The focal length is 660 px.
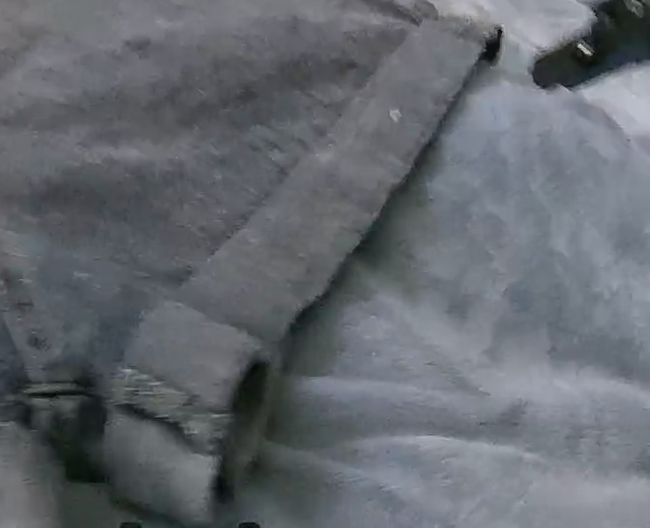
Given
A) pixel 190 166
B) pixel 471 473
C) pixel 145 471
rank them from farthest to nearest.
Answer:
pixel 190 166 → pixel 471 473 → pixel 145 471

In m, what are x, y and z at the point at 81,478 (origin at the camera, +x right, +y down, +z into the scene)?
(-0.078, 0.069, 0.195)

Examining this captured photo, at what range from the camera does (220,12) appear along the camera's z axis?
0.320m

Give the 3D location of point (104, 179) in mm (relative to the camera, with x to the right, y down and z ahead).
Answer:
(-88, -36, 257)

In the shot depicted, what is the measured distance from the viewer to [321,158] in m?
0.278

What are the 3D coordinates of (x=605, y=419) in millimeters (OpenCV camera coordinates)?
(113, 56, 241)

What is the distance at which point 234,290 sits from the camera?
23.3 centimetres

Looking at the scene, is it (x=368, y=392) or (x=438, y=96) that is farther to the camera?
(x=438, y=96)

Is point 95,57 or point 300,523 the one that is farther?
point 95,57

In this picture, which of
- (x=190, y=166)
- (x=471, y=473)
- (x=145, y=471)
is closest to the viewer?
(x=145, y=471)

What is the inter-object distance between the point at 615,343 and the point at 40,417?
0.757ft

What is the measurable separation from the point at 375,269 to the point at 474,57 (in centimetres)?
13.5

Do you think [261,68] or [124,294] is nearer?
[124,294]

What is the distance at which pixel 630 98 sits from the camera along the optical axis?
0.438 m

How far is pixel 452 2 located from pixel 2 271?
41.4cm

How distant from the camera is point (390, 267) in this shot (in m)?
0.273

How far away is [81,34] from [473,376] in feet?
0.803

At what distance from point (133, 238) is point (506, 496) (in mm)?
167

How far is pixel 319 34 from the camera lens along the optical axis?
315mm

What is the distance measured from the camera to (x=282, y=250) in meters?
0.248

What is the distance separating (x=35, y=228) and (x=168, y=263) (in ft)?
0.178

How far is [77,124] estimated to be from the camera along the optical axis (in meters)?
0.272

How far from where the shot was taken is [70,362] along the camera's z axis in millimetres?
206
